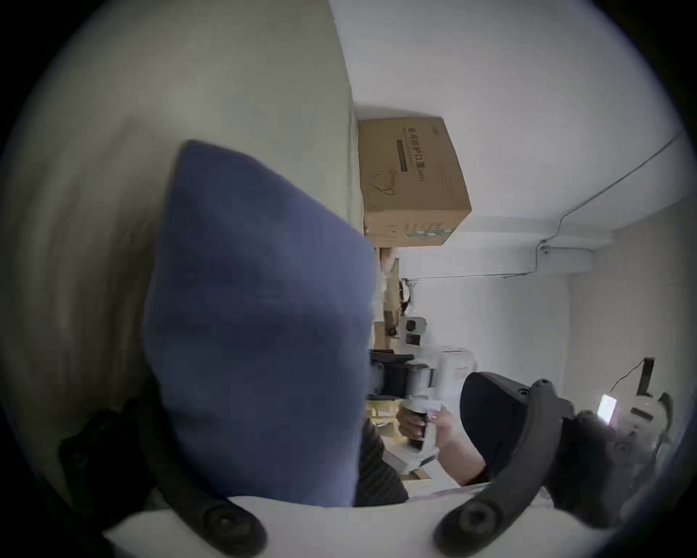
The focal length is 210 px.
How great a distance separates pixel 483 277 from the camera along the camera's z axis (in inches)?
113.30

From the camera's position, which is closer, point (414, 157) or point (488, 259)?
point (414, 157)

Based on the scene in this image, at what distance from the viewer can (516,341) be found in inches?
103.33

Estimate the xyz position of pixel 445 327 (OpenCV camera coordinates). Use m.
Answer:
(1.477, 0.716, 2.871)

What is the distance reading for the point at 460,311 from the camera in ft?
9.423

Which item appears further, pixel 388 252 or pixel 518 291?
pixel 518 291

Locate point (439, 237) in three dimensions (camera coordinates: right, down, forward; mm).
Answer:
(521, -247, 1100)

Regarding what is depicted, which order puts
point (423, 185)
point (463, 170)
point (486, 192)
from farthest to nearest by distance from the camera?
1. point (486, 192)
2. point (463, 170)
3. point (423, 185)

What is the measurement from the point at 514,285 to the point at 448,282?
4.211 ft

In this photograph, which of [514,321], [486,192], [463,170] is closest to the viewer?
[463,170]

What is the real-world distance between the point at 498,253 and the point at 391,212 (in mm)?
2991

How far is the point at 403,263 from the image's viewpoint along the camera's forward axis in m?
2.949

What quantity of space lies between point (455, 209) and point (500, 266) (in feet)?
9.217

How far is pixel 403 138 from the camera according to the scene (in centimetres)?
85.7

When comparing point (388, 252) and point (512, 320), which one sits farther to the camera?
point (512, 320)

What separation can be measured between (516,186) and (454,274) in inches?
68.23

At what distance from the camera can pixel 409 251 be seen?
2935mm

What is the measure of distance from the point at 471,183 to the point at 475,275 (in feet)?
6.297

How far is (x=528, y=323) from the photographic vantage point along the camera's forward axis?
2619 mm

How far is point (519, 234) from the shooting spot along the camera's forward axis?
2.243m

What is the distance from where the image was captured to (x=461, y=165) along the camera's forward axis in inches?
47.96

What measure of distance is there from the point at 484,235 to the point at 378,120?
2.211 metres

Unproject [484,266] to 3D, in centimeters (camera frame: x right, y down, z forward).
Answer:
(212.4, -21.3, 279.8)
